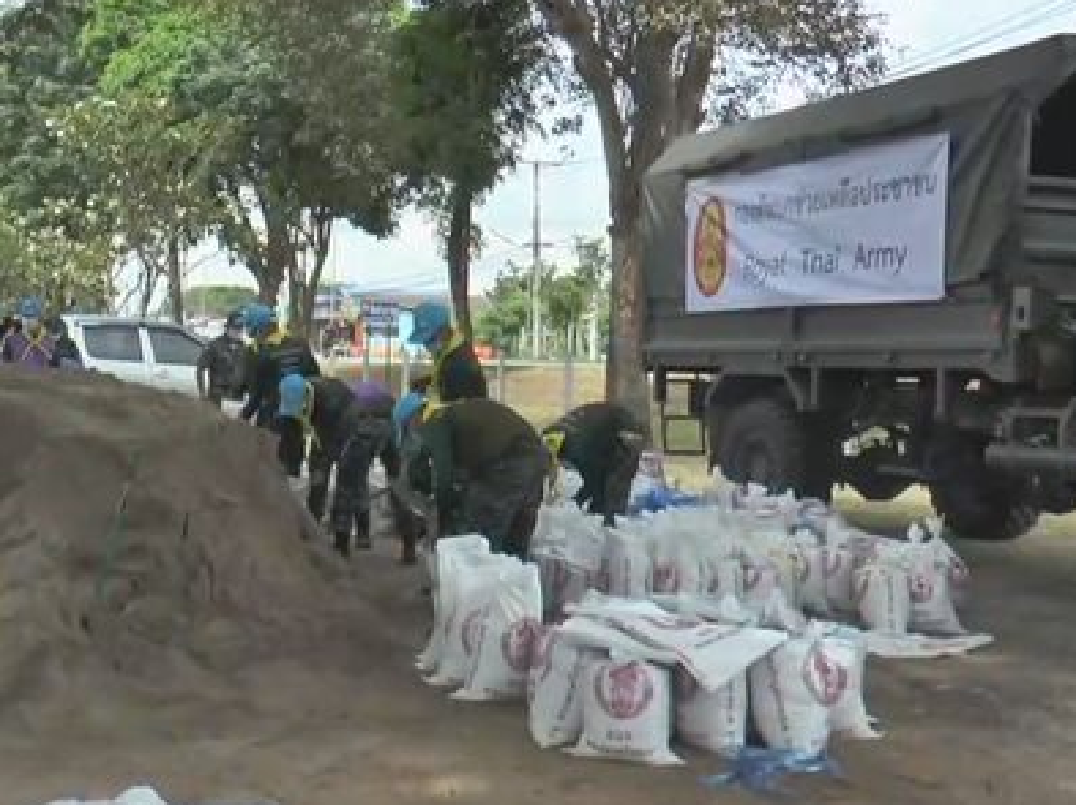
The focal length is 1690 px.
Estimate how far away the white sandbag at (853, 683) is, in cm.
569.9
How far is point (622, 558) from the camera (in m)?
7.344
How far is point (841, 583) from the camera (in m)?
7.855
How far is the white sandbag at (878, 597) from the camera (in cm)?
764.1
